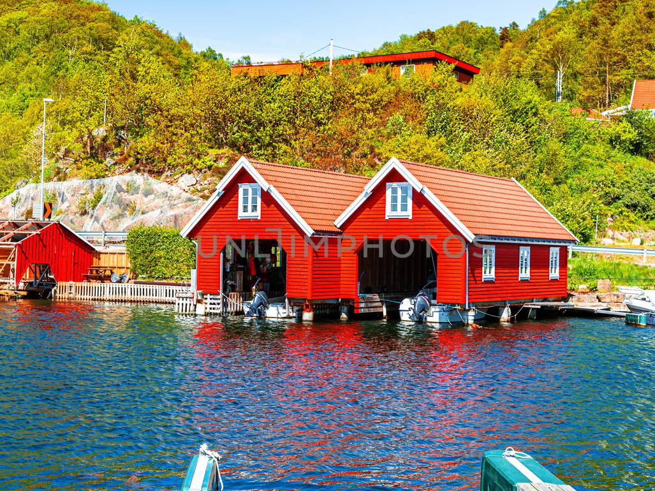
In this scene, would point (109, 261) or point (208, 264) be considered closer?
point (208, 264)

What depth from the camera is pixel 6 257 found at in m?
63.2

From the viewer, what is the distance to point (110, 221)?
7642 cm

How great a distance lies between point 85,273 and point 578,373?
4364 cm

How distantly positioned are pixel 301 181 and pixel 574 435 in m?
29.3

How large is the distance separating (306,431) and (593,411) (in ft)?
29.1

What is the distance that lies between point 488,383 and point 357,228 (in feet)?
63.8

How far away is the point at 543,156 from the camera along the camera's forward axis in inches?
3088

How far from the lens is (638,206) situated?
69.7 meters

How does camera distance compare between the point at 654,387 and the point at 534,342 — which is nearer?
the point at 654,387

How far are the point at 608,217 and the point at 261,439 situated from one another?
56215mm

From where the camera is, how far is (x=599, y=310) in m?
50.3

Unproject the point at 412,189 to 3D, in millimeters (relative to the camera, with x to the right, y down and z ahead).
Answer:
(4584, -3047, 44104)

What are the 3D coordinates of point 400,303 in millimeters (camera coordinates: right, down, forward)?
(4324, 3395, 48129)

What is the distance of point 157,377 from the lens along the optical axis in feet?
93.9

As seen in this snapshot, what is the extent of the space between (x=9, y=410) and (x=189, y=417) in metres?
5.22

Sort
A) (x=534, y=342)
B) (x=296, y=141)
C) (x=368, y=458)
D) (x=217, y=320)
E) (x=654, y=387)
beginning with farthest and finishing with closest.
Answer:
(x=296, y=141), (x=217, y=320), (x=534, y=342), (x=654, y=387), (x=368, y=458)

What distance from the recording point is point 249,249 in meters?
52.9

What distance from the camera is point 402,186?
4433 centimetres

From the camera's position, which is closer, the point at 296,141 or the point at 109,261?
the point at 109,261

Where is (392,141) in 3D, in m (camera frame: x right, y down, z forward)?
(5.82, -9.31, 72.94)

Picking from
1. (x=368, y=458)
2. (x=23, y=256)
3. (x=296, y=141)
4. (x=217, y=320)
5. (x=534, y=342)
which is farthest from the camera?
(x=296, y=141)

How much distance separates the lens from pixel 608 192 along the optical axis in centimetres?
7150
